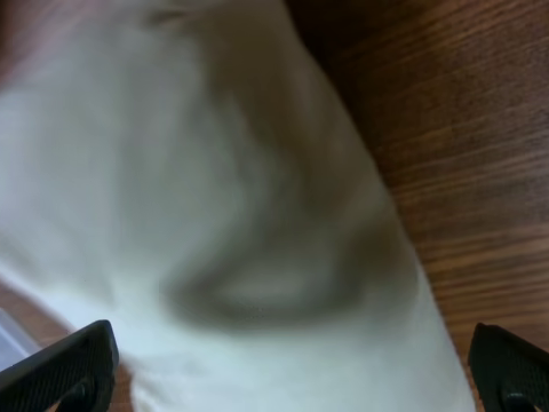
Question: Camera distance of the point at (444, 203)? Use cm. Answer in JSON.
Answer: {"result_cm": 12.5}

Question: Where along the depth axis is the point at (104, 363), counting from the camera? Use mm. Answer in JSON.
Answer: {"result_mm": 92}

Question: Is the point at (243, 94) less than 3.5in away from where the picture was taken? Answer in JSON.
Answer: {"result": false}

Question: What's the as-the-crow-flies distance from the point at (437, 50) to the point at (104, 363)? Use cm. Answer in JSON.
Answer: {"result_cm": 12.1}

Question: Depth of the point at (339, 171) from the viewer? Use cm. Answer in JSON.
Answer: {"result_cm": 12.6}

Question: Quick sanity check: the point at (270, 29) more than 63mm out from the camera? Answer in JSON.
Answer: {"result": true}

